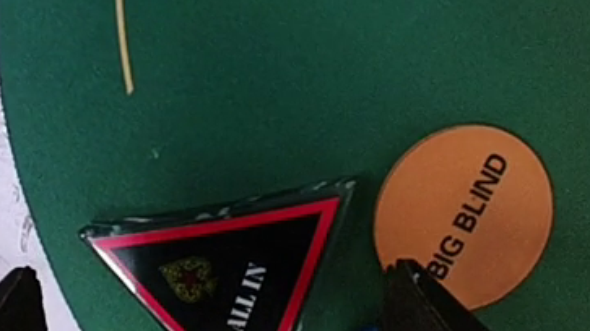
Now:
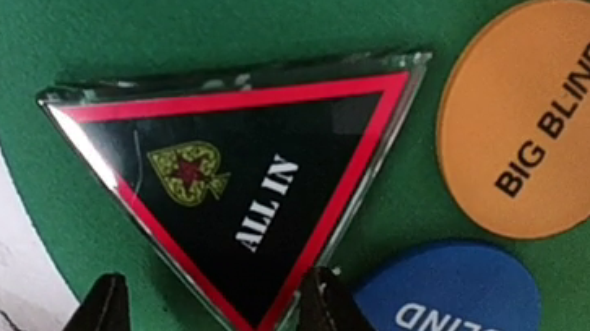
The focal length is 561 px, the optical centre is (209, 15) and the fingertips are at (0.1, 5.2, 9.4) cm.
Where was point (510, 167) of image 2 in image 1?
[435, 257]
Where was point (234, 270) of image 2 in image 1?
out of view
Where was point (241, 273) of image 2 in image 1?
out of view
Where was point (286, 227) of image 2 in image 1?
[263, 314]
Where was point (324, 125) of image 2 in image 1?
[282, 239]
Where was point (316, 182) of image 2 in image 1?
[280, 280]
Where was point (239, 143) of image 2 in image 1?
[224, 256]
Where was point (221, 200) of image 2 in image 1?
[214, 297]
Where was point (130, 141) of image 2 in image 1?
[147, 260]
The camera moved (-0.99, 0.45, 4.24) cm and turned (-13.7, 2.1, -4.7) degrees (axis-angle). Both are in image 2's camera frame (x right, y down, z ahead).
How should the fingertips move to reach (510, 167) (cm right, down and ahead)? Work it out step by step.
Match in image 1: (435, 257)
Lens distortion: too large to triangulate
Estimated depth ≈ 9.4 cm
Right of the camera ≈ 5.8 cm
Down from the camera ≈ 2.9 cm
From the fingertips = (right, down, depth) - fingertips = (5.8, 2.9, 9.4) - (0.1, 5.2, 9.4) = (5.7, -2.3, 0.0) cm
Is that point where the fingertips would close? no
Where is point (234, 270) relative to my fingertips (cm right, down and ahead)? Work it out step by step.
Match in image 1: out of view, so can't triangulate
Estimated depth ≈ 9.5 cm
Right of the camera ≈ 0.5 cm
Down from the camera ≈ 4.7 cm
From the fingertips = (right, down, depth) - fingertips = (0.5, 4.7, 9.5) - (0.1, 5.2, 9.4) = (0.4, -0.5, 0.1) cm
Is that point where the fingertips would close? yes
